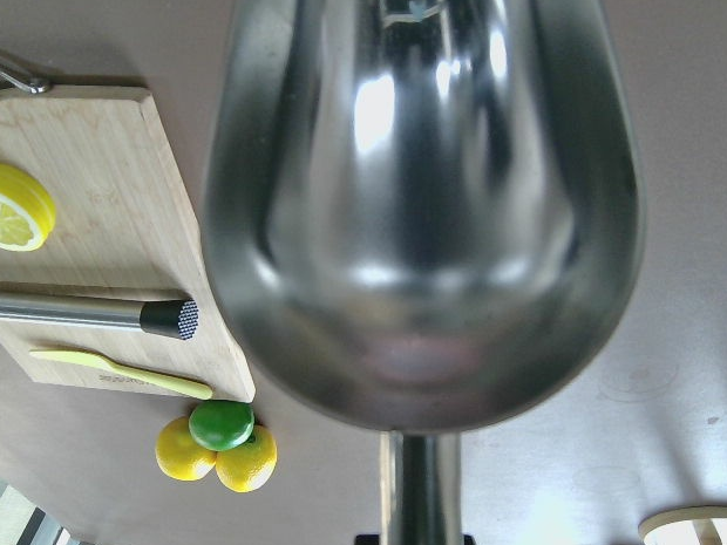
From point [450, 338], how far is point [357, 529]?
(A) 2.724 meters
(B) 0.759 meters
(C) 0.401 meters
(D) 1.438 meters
B
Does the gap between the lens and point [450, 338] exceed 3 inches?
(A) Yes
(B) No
A
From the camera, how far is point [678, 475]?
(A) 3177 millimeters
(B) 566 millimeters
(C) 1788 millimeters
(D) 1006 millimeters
B
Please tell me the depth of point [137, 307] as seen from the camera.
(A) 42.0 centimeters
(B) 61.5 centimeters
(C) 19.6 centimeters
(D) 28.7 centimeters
A
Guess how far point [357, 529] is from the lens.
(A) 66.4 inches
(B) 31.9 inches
B
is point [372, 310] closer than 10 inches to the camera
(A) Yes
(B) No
A
